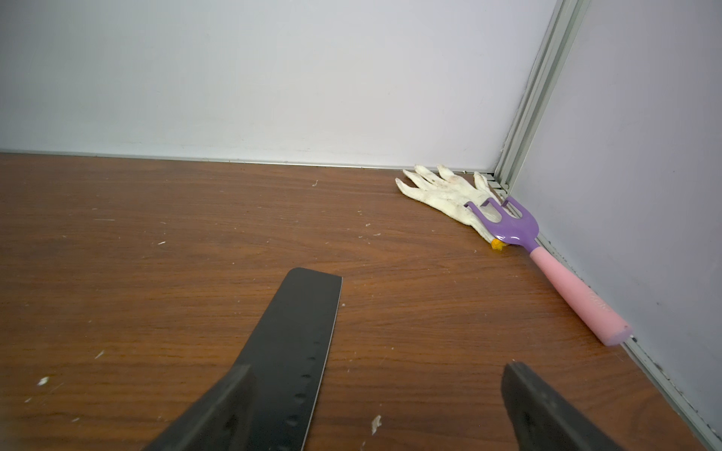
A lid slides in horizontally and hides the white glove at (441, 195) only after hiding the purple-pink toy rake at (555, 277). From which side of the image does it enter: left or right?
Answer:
right
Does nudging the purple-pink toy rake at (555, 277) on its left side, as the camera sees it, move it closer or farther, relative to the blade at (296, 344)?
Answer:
farther
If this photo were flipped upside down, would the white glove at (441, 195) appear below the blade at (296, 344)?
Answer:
yes
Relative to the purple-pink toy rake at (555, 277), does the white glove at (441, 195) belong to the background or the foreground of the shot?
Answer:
the background
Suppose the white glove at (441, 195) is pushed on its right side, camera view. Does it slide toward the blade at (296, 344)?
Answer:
yes
